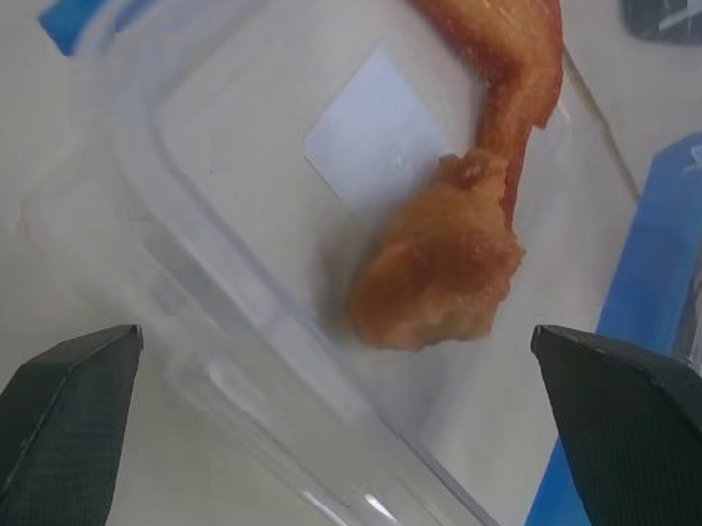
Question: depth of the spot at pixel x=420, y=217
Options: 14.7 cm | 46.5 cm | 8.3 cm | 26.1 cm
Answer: 14.7 cm

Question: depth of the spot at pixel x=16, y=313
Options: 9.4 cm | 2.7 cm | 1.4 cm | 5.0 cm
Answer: 9.4 cm

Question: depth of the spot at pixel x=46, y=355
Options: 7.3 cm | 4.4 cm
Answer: 7.3 cm

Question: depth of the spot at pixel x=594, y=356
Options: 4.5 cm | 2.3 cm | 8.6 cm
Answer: 8.6 cm

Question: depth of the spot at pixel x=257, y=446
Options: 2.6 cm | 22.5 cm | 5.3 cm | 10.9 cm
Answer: 10.9 cm

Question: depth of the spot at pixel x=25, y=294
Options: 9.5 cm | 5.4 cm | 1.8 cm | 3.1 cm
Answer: 9.5 cm

